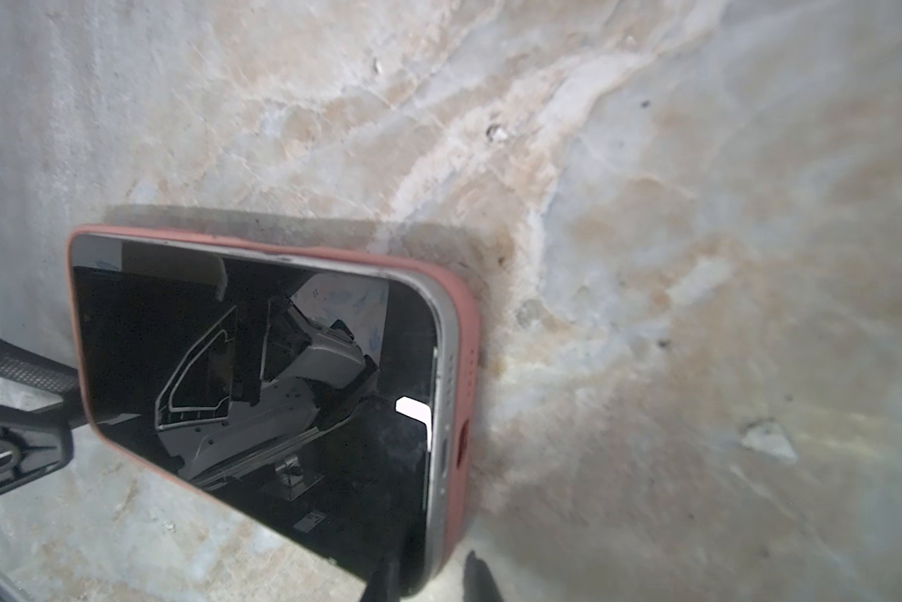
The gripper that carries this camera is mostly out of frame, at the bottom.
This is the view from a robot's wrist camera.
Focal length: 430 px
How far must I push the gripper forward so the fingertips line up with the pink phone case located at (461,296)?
About 25 mm.
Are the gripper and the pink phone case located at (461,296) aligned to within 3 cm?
No.
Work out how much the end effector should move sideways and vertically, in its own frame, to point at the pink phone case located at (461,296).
Right: 8 mm and up: 53 mm.
